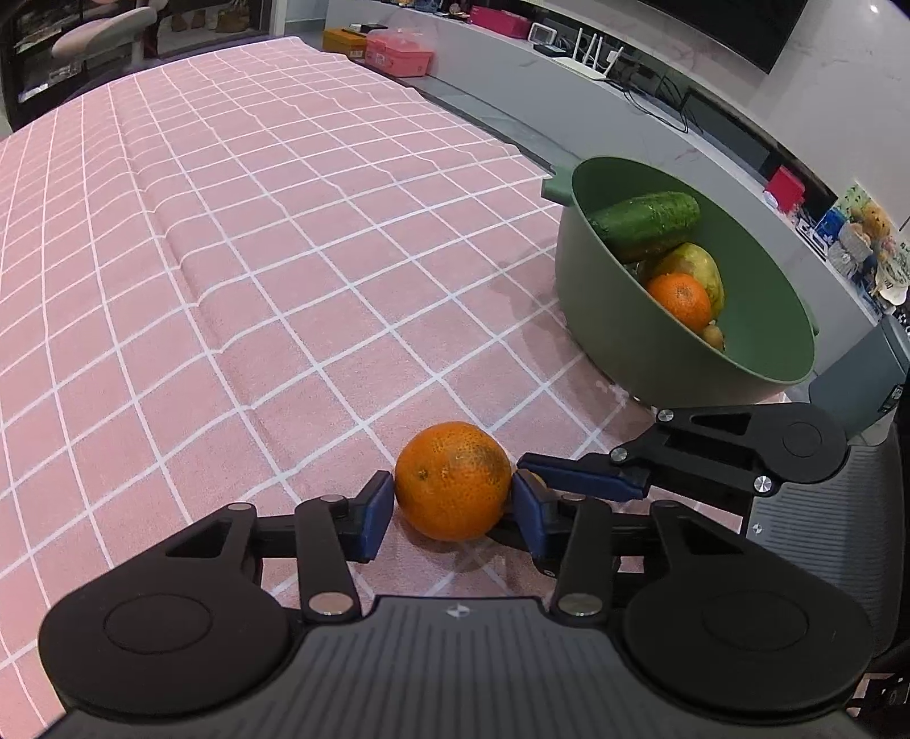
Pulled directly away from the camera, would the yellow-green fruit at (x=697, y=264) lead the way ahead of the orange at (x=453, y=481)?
yes

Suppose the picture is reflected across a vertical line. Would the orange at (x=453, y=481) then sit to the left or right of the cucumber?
right

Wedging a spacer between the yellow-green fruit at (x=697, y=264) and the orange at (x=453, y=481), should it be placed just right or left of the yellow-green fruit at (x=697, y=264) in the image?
left

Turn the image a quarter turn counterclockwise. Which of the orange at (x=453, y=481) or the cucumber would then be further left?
the cucumber

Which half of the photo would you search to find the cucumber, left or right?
right

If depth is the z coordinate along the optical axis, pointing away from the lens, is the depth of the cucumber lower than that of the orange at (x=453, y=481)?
no

